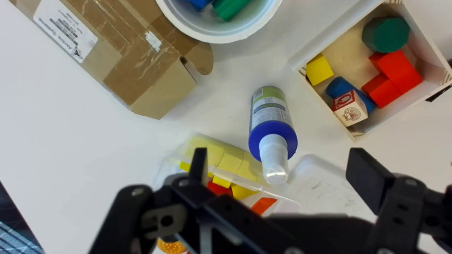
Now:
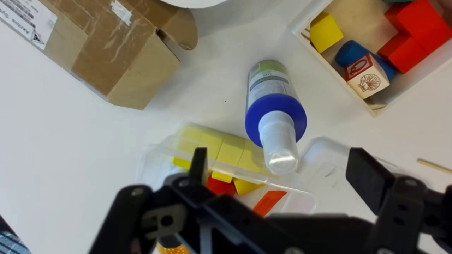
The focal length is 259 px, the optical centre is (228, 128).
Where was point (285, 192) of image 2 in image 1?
[276, 200]
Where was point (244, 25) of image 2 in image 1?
[252, 55]
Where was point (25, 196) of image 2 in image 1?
[38, 187]
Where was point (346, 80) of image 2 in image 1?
[333, 110]
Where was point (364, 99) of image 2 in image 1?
[347, 127]
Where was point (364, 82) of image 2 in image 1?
[347, 113]
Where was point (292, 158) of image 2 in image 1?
[284, 173]
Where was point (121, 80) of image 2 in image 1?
[145, 94]
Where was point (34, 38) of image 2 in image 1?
[75, 53]
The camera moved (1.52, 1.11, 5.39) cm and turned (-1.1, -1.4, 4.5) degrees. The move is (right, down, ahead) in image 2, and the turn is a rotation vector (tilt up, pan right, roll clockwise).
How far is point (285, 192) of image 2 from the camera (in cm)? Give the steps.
Same point in image 1: (276, 200)
Lens distortion: small
With the camera's turn undone = (276, 200) rotated by (1.1, 1.4, -4.5) degrees = (288, 191)
Parallax in x = 288 - 285 = 3 px, too small to triangulate
Depth ≈ 36.3 cm
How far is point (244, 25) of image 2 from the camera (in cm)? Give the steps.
Same point in image 1: (252, 55)
Lens distortion: small
With the camera's turn undone = (252, 55) rotated by (1.1, 1.4, -4.5) degrees = (252, 48)
Parallax in y = 48 - 25 = 23 px
Pixels from centre = 48 - 128 = -80 px
Depth = (focal length · move down - pixels from centre · move ahead) / parallax = (259 · 1.11 - (-80) · 5.39) / 23 = (287.49 - (-431.2)) / 23 = 718.69 / 23 = 31.2 cm
